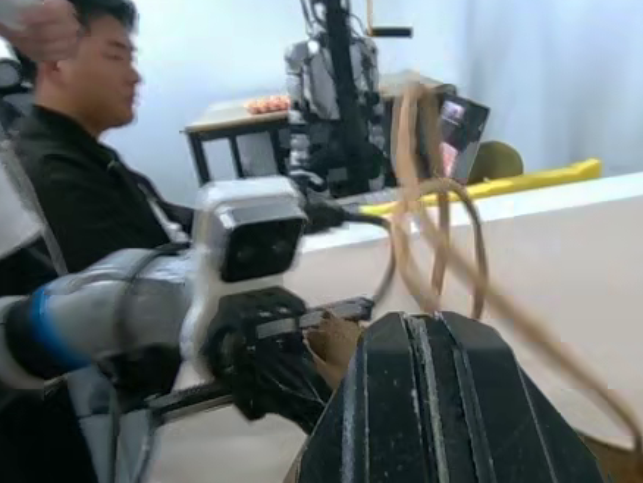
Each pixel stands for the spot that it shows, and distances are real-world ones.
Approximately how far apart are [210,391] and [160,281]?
78 mm

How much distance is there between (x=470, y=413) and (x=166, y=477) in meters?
0.371

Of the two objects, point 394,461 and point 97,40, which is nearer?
point 394,461

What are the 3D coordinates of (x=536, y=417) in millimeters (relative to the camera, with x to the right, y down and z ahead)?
(25, 21, 65)

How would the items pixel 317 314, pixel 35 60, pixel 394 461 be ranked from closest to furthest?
1. pixel 394 461
2. pixel 317 314
3. pixel 35 60

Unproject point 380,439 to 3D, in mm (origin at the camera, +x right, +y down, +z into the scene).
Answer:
(6, 21, 61)

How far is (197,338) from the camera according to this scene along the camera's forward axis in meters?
0.292

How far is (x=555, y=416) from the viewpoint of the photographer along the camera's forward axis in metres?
0.065

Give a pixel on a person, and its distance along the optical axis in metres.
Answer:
[81, 82], 0.967 metres

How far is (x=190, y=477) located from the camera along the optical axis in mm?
381

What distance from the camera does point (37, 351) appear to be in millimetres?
372

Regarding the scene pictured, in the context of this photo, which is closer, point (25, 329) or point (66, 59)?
point (25, 329)

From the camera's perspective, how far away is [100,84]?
975mm

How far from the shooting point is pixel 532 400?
0.221ft

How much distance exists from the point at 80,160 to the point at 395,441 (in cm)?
96.1

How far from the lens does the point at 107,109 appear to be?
3.248ft

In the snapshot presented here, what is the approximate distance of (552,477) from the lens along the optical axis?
0.191 ft

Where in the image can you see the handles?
[441, 253]
